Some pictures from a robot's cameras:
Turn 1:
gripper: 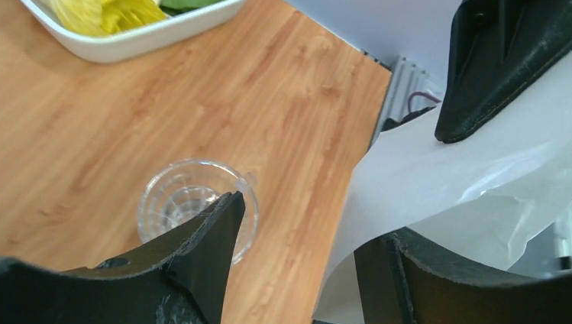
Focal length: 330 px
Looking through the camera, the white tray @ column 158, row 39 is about five hundred eight millimetres away.
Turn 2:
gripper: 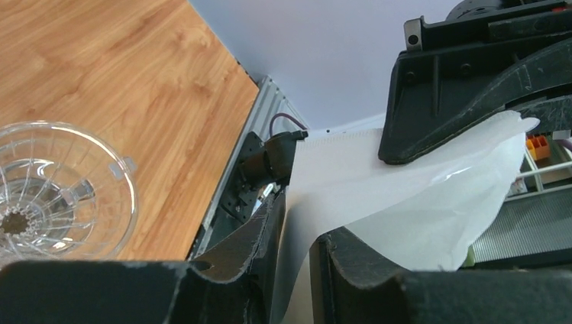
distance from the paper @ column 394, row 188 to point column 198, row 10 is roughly seven hundred sixty millimetres
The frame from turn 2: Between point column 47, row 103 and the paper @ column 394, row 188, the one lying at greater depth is point column 47, row 103.
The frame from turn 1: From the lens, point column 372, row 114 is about six hundred seventy-seven millimetres away.
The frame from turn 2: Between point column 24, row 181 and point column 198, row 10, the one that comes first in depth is point column 24, row 181.
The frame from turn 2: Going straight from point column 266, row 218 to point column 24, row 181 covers two hundred thirty-one millimetres.
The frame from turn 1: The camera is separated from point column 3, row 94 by four hundred thirty-seven millimetres.
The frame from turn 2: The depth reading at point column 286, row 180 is five hundred seventy-eight millimetres.
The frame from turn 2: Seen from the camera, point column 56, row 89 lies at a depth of four hundred seven millimetres.
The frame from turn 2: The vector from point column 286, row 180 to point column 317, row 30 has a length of three hundred seventy-six millimetres.
